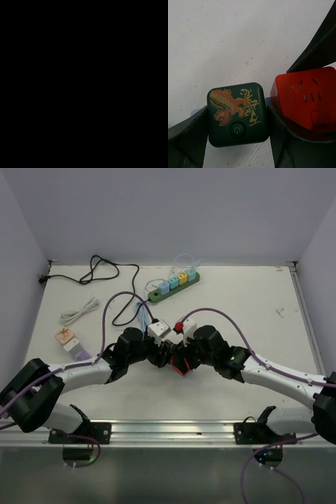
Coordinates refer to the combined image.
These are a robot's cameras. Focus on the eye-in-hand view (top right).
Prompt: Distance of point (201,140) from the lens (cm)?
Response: About 11.0 cm.

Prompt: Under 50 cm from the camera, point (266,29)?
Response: yep

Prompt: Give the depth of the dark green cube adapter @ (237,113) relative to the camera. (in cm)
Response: 12.3 cm or so.

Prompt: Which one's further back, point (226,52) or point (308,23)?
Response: It would be point (308,23).

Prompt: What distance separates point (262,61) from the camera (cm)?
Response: It's roughly 26.6 cm from the lens.

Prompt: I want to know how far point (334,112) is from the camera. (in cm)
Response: About 11.8 cm.

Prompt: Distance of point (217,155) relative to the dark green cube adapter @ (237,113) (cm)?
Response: Around 12.1 cm.

